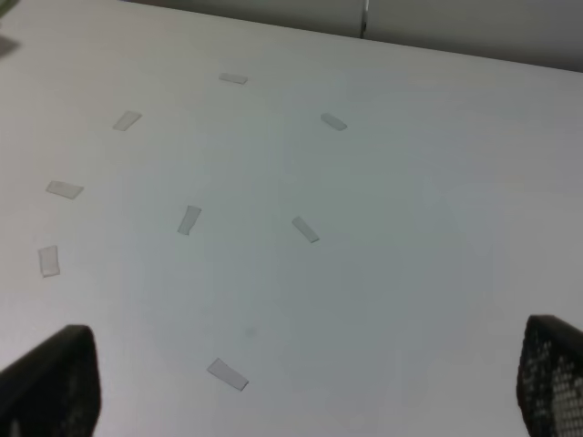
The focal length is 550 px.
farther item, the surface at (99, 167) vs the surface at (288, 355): The surface at (99, 167).
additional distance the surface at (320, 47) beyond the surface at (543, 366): 52.0 cm.
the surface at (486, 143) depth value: 52.3 cm.
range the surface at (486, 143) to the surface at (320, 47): 22.5 cm.
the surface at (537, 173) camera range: 49.6 cm.
